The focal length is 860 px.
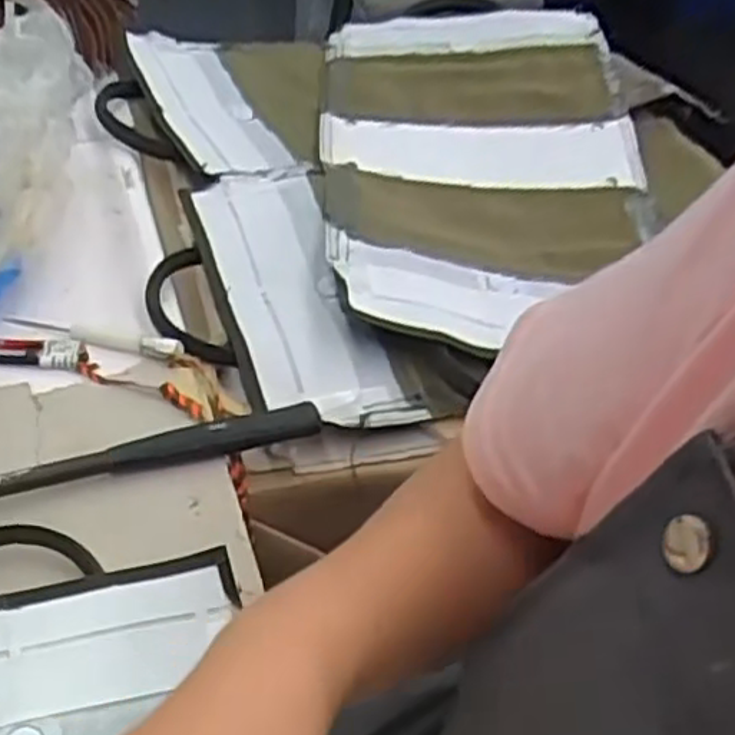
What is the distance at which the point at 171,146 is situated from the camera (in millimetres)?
734

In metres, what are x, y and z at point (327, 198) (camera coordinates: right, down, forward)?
(-0.036, -0.114, 0.673)

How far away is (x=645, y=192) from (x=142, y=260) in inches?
15.29

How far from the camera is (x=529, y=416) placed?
0.321 meters

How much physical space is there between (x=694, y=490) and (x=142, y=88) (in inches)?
26.67

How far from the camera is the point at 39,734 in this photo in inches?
14.18

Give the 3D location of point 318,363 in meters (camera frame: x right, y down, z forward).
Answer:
(-0.035, 0.000, 0.572)

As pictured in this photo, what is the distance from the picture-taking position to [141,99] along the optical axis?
79.5cm

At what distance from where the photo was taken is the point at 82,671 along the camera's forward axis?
383 millimetres

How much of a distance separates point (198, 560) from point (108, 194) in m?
0.365

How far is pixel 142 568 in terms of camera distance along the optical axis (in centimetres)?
42.5

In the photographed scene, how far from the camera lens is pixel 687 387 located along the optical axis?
25.8cm

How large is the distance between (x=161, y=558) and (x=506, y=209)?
0.409 metres

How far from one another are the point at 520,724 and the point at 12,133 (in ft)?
1.900

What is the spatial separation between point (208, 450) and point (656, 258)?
0.280 m

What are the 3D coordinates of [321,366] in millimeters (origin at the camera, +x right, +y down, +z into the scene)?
(-33, 2, 570)

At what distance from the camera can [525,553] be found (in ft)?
1.146

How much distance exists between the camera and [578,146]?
81.2 centimetres
